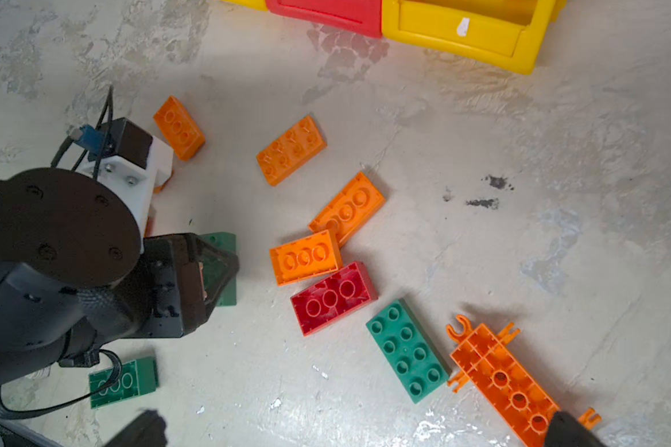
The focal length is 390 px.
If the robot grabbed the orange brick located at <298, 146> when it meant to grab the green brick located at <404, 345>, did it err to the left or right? left
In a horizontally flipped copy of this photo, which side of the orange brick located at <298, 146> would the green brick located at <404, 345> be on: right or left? left
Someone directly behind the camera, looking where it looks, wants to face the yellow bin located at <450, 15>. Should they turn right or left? right
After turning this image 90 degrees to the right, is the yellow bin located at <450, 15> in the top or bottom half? bottom
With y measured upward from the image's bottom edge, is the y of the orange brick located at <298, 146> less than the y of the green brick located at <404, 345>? no
